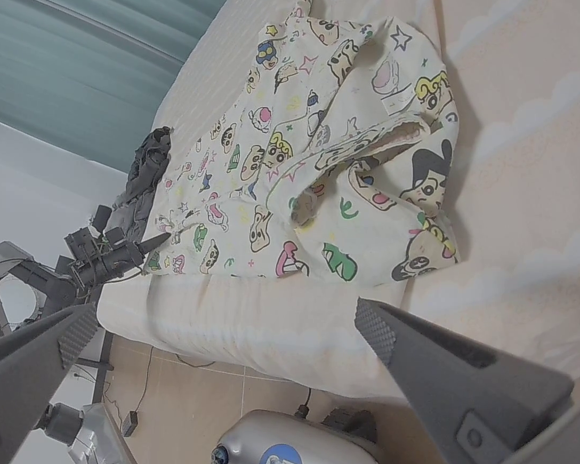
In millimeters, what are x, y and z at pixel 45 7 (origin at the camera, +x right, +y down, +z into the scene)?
(-1518, -1401, 918)

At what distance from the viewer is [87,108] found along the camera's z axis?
175.1cm

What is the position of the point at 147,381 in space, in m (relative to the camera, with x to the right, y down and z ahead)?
(-0.815, 0.969, 1.510)

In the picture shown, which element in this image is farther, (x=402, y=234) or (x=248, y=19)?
(x=248, y=19)

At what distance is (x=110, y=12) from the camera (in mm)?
1122

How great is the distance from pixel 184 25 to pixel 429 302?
6.283 ft

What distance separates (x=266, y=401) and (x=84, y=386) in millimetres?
2395

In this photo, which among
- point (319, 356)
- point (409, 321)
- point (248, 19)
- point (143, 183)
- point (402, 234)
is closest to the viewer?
point (409, 321)

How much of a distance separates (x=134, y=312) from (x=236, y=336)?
18.29 inches

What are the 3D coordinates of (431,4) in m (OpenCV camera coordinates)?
(0.129, -0.172, 0.172)

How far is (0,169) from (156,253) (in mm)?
2783

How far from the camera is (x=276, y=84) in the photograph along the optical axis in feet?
1.198

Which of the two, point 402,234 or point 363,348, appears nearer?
point 402,234

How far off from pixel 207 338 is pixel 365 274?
0.264 meters

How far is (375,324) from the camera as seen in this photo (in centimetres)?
9.0

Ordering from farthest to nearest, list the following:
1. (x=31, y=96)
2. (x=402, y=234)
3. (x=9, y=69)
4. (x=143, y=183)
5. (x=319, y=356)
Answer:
(x=31, y=96) → (x=9, y=69) → (x=143, y=183) → (x=319, y=356) → (x=402, y=234)

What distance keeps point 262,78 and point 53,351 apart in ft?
1.423

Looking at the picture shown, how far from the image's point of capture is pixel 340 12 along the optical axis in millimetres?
278

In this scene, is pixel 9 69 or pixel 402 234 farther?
pixel 9 69

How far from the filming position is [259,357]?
11.46 inches

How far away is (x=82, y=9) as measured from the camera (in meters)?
1.042

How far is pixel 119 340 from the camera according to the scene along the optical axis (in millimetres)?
2217

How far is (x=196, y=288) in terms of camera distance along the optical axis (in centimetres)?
40.0
